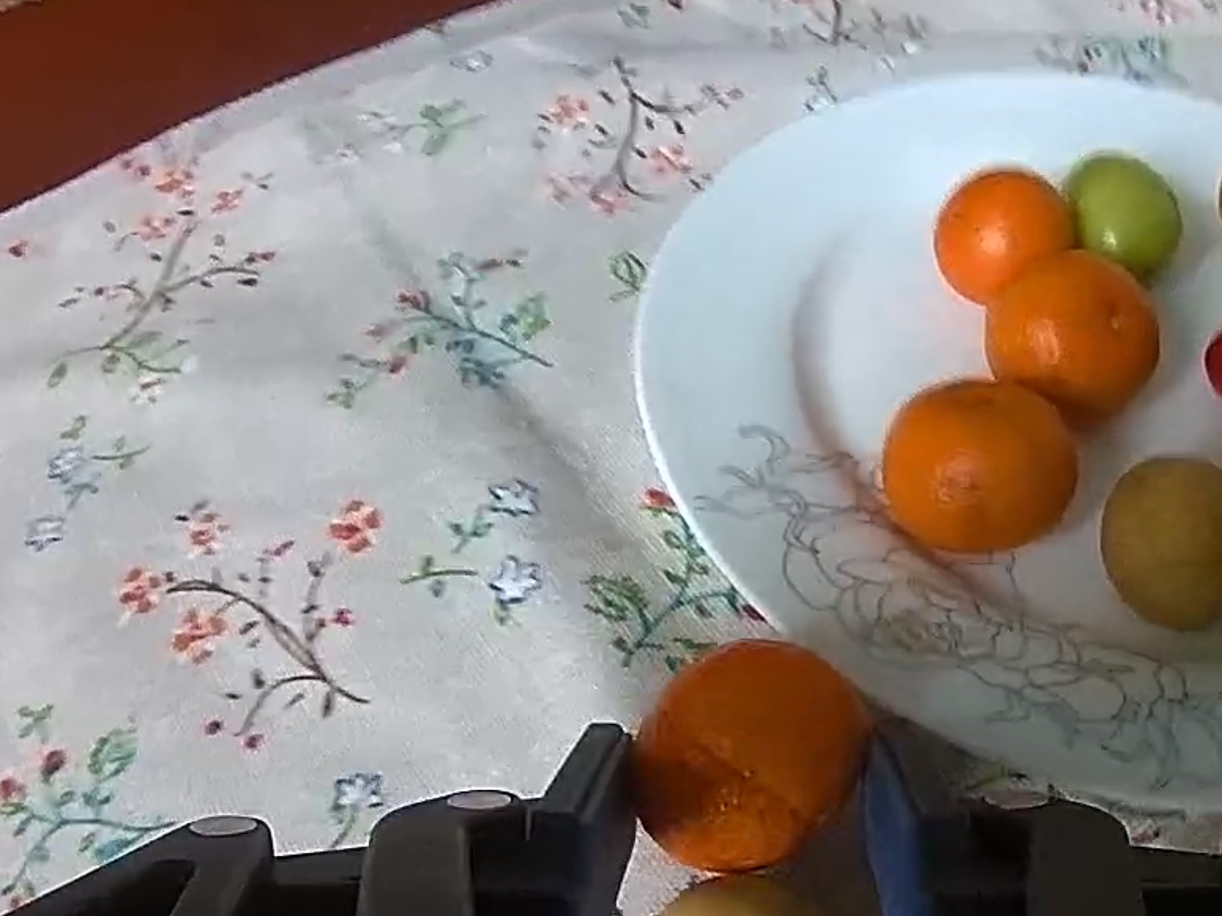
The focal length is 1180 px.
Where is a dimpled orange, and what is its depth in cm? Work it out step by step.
Pixel: (752, 754)
Endpoints: (659, 844), (834, 669)
Size in pixels = sqrt((834 - 659)^2 + (844 - 669)^2) = 247 px
Actual size: about 3.2 cm
Distance from the camera = focal length * actual size / size in pixels = 1180 * 3.2 / 247 = 15.3 cm
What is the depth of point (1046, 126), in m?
0.287
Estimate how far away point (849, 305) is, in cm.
24.8
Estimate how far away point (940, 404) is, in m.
0.196
